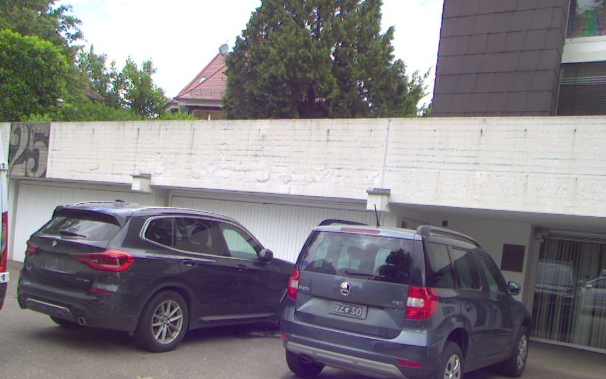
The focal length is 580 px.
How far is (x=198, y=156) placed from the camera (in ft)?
38.0

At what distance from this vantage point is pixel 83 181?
13.3m

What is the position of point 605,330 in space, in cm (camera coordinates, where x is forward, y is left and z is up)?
(1013, -542, -243)

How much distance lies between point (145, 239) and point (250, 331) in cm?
290

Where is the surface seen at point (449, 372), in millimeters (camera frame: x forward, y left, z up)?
(5016, -1316, -1572)

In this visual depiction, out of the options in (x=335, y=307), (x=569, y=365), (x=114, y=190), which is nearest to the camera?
(x=335, y=307)

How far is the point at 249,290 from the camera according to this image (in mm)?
7789

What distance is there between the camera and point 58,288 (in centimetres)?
631

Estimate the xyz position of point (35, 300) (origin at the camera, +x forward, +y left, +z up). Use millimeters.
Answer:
(6272, 2960, -1181)

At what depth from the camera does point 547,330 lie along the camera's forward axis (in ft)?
34.8

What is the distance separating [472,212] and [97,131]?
8478 millimetres

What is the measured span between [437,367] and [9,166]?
4336mm

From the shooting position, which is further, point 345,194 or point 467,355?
point 345,194

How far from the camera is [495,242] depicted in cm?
1062

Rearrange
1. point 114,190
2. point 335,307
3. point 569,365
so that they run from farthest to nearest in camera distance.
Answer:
1. point 114,190
2. point 569,365
3. point 335,307

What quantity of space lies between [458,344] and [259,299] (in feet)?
11.3

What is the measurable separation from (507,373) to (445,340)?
2.81 meters

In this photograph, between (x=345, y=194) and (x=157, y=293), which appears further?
(x=345, y=194)

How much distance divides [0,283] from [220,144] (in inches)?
247

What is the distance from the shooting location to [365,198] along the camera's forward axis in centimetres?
961

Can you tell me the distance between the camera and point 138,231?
6.44 m

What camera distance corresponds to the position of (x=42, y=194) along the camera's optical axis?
1496 centimetres
